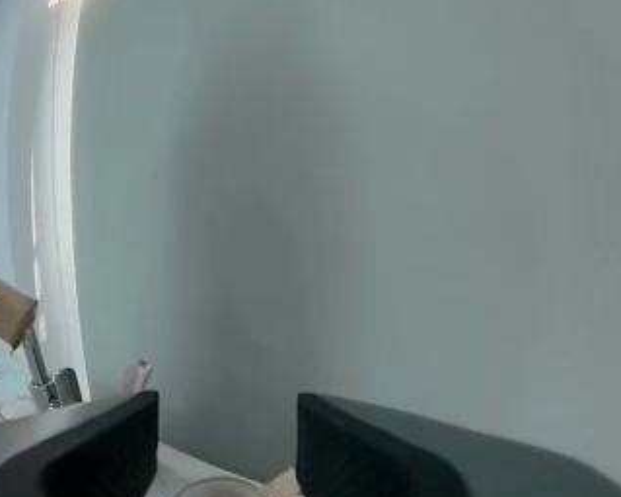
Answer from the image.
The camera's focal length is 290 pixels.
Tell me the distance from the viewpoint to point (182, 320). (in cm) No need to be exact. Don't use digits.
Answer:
Forty-six centimetres
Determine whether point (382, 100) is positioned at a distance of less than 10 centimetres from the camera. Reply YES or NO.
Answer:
NO
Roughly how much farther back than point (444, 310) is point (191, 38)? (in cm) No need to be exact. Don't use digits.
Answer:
Seven centimetres
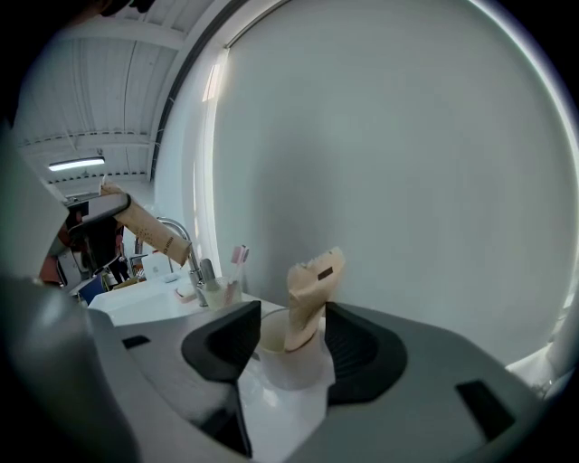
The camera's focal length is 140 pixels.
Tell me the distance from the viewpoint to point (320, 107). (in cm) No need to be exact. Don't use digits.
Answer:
Thirty centimetres
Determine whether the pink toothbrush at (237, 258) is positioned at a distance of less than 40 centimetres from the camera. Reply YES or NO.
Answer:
YES
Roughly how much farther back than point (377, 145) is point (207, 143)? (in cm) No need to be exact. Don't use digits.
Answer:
Thirty-three centimetres
